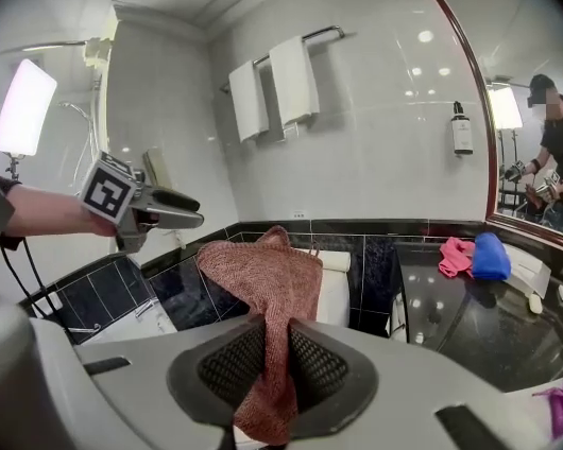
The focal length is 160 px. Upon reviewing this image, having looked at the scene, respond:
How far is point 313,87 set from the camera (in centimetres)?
46.2

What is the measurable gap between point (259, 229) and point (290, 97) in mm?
635

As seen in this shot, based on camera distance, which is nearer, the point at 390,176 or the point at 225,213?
the point at 390,176

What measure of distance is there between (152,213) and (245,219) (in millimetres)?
706

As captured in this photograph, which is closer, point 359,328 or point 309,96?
point 309,96

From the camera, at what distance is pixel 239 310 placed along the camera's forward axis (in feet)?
3.04

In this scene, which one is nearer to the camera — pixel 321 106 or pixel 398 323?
pixel 398 323

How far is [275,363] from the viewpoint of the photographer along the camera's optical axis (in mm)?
84

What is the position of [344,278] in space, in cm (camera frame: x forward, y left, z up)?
(62.8, -26.7, -22.4)

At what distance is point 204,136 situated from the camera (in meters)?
0.73

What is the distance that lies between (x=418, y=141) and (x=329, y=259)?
541 millimetres

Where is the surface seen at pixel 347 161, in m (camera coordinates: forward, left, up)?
(0.550, -0.243, 0.235)

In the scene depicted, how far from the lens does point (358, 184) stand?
1.820 ft

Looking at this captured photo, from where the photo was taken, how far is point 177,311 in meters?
0.60

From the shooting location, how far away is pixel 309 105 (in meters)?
0.46

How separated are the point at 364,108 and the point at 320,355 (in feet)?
2.19

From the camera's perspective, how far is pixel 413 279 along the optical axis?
0.34 meters

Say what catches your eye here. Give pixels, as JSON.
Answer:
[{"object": "cloth", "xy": [268, 266]}]
